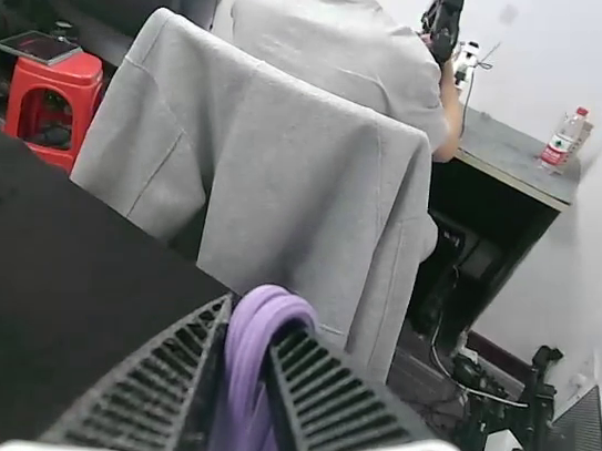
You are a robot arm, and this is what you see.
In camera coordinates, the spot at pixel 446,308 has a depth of 6.9 ft.
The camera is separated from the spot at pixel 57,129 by 6.5 ft.
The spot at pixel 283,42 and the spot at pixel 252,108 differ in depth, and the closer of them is the spot at pixel 252,108.
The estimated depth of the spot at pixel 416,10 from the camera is 6.5 ft.
